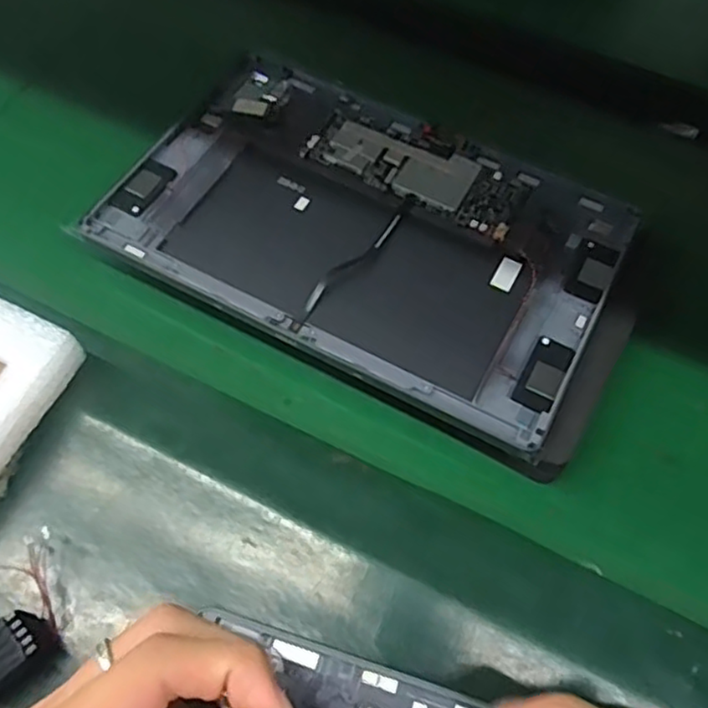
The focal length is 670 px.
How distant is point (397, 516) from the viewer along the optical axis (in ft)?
0.964

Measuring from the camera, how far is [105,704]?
168 mm

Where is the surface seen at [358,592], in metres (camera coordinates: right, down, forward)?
(0.002, 0.101, 0.278)

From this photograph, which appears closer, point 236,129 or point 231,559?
point 231,559

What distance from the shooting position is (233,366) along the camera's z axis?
0.333 m

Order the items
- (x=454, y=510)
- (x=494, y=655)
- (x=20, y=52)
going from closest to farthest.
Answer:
(x=494, y=655) → (x=454, y=510) → (x=20, y=52)

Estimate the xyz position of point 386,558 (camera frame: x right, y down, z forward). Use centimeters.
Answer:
(1.4, 8.8, 28.4)

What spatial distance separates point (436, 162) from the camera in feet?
1.238

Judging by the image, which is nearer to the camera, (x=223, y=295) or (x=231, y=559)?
(x=231, y=559)

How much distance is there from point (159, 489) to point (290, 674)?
102 millimetres

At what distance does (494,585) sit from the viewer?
280mm

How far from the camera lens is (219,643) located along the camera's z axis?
0.182 metres

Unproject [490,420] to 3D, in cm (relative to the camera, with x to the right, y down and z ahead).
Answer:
(6.2, 3.0, 30.0)

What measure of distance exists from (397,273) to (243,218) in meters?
0.086

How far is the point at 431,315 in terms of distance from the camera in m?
0.332

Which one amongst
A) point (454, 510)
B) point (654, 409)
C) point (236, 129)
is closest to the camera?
point (454, 510)

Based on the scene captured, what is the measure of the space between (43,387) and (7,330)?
0.032 m

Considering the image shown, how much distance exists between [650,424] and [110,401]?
266 millimetres

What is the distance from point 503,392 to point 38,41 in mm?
722

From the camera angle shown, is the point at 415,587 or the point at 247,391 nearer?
the point at 415,587

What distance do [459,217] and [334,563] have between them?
0.191m

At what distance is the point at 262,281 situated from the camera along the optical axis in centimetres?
33.1

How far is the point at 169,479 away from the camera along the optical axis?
29.6 centimetres
